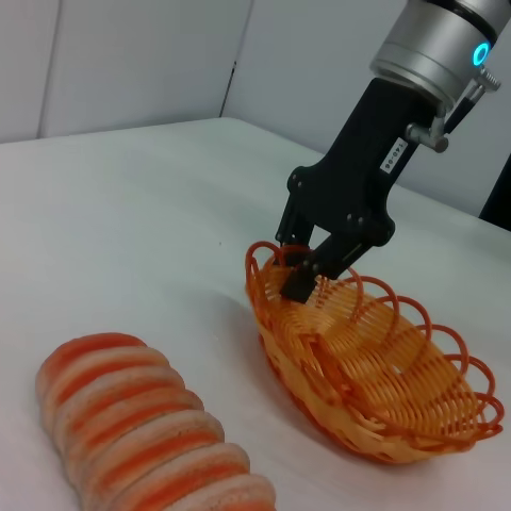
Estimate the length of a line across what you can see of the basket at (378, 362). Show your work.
True size ≈ 16.0 cm
Edges: (245, 268), (471, 446)
Size in pixels = √((471 − 245)² + (446 − 268)²) = 288 px
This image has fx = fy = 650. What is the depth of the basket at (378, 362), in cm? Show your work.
Depth = focal length × true size ÷ size in pixels = 650 × 16.0 ÷ 288 = 36.1 cm
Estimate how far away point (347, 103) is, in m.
0.863
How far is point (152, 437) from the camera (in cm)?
23.7
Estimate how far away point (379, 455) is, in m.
0.315
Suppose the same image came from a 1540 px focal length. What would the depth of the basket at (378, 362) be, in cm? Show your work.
Depth = focal length × true size ÷ size in pixels = 1540 × 16.0 ÷ 288 = 85.6 cm
